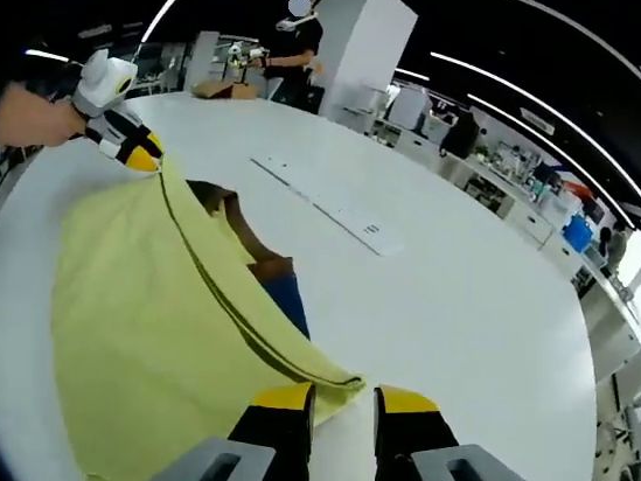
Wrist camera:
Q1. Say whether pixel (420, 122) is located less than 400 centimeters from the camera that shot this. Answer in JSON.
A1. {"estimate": true}

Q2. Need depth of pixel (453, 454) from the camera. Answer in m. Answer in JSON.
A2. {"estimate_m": 0.042}

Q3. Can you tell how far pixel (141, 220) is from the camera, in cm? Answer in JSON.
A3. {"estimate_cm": 20.9}

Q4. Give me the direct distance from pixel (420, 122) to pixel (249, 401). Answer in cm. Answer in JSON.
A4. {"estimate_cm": 243.7}

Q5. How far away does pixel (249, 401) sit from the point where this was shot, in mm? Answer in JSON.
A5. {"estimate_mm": 114}

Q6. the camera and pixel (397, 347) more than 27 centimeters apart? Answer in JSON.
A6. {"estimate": false}

